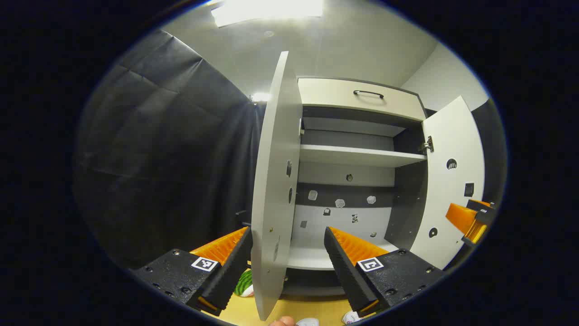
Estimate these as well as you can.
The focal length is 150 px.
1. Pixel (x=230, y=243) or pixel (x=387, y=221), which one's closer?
Pixel (x=230, y=243)
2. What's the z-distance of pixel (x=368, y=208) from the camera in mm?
579 mm
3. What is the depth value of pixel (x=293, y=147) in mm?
309 mm
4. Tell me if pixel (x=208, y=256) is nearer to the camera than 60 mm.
No
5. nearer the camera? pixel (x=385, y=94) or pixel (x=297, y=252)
Pixel (x=385, y=94)
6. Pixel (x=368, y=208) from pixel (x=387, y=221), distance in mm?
146 mm
